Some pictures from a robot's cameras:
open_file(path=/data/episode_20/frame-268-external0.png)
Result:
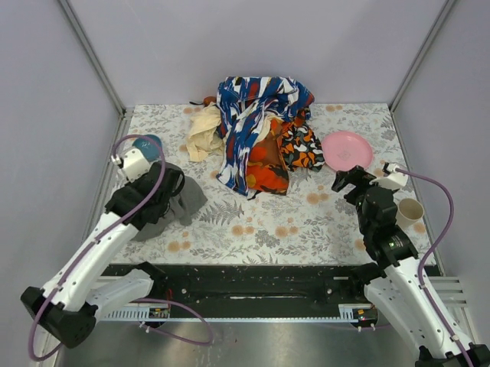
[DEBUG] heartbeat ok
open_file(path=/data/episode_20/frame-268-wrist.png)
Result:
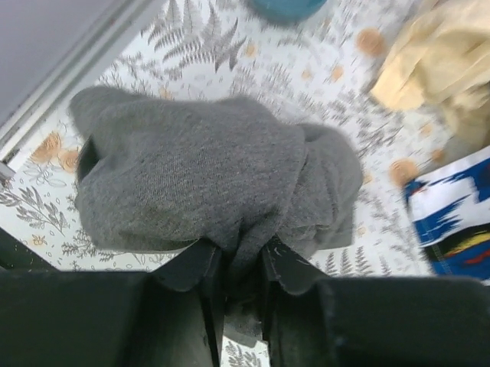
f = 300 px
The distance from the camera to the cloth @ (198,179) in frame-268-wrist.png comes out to 10.7 cm.
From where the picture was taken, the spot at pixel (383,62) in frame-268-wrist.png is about 40.3 cm away.
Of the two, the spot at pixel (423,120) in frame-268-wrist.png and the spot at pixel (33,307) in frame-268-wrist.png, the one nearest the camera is the spot at pixel (33,307) in frame-268-wrist.png.
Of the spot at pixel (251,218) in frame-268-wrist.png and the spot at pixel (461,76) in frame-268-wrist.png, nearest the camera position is the spot at pixel (251,218) in frame-268-wrist.png.
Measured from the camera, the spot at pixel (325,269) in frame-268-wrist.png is 35.9 cm away.
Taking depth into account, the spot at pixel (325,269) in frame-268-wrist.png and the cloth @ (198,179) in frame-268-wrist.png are 29.5 cm apart.
